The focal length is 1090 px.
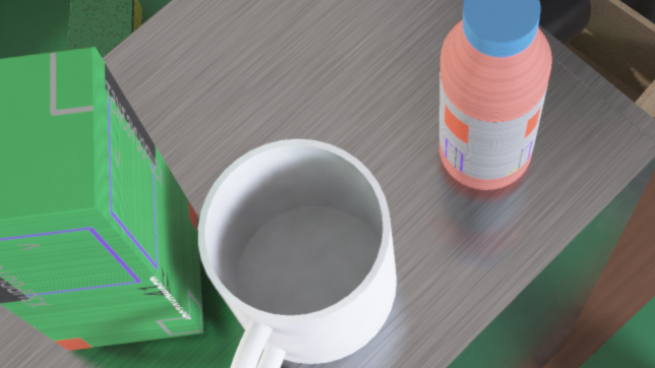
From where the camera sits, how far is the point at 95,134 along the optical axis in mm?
372

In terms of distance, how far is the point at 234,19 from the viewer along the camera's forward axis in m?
0.592

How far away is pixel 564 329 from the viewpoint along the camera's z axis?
872 millimetres

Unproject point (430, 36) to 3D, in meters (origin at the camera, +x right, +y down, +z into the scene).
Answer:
(0.055, -0.079, 0.578)

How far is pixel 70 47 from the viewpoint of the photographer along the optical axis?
43.35 inches

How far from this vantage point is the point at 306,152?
47.9 centimetres

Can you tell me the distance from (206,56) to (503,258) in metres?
0.192

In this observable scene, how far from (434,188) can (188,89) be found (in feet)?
0.464

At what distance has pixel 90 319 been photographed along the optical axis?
19.15 inches

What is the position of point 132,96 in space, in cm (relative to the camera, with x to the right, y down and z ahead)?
(-10.3, -4.7, 58.1)

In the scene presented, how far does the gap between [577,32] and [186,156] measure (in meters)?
0.515

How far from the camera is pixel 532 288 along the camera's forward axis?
54.6cm

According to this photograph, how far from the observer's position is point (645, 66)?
1013mm

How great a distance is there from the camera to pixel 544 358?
92.0 centimetres

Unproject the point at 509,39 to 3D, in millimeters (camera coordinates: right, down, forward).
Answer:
(70, -56, 417)
